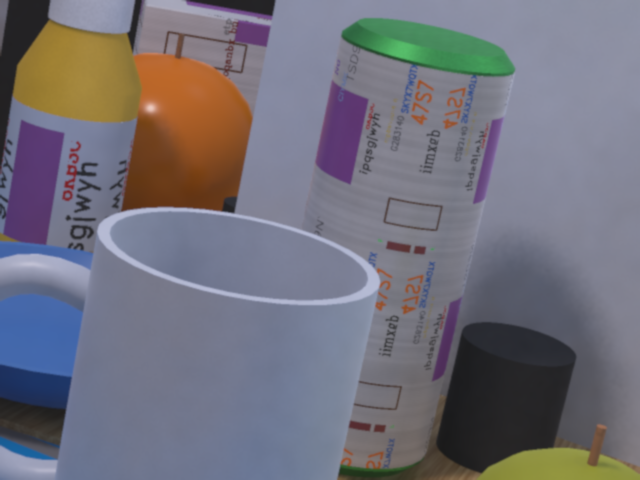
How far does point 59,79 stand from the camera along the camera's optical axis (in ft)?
2.106

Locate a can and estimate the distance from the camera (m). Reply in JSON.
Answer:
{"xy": [406, 211], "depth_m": 0.523}

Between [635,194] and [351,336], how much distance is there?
19.6cm

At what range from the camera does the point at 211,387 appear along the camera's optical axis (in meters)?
0.413

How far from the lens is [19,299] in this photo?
2.027 ft

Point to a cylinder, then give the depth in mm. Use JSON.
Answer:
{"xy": [503, 394], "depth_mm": 566}

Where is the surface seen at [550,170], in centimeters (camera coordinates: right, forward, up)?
(7.8, 60.5, 2.3)

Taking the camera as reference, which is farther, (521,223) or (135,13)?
(135,13)

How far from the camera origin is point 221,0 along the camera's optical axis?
1859mm

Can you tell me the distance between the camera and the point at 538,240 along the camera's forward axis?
611mm

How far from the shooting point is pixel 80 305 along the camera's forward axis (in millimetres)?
442

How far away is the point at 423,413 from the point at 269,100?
0.494 feet

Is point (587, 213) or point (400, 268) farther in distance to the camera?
point (587, 213)

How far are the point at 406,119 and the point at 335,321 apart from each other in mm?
112

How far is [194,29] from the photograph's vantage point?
809 millimetres

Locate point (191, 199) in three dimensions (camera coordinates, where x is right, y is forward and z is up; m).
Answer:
(-0.052, 0.728, 0.016)

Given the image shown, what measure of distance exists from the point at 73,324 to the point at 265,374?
21.4 centimetres

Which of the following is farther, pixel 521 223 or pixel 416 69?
pixel 521 223

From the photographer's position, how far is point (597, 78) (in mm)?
592
